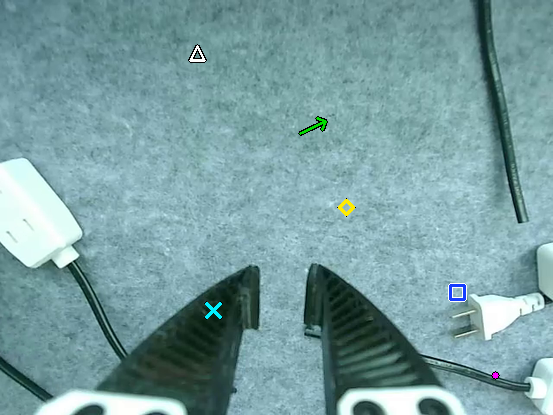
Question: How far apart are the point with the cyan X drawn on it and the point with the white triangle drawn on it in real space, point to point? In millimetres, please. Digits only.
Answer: 132

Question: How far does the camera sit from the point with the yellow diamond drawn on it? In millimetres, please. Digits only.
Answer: 206

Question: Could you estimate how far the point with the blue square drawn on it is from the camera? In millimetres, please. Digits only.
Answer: 218

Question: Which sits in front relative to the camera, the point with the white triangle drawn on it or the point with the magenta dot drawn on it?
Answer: point with the white triangle drawn on it

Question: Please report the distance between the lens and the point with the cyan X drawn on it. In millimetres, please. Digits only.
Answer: 106

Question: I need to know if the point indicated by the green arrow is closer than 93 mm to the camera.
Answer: No.

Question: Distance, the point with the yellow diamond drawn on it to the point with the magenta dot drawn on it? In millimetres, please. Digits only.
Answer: 138

